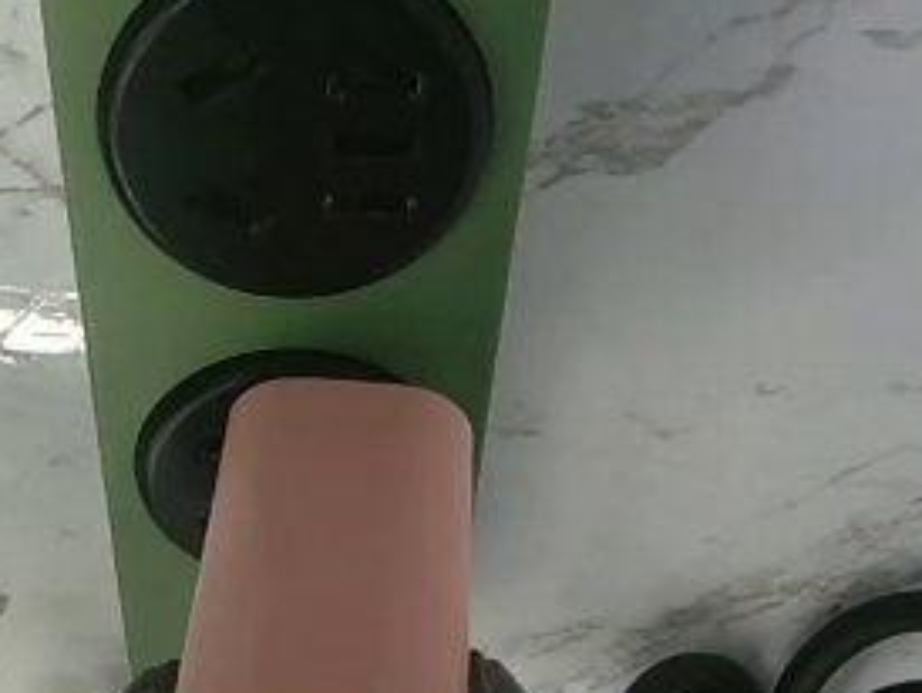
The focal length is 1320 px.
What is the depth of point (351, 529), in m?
0.13
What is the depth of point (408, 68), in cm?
11.7
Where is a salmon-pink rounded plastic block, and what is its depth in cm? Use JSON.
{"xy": [324, 677], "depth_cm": 11.7}
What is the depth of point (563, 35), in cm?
14.8
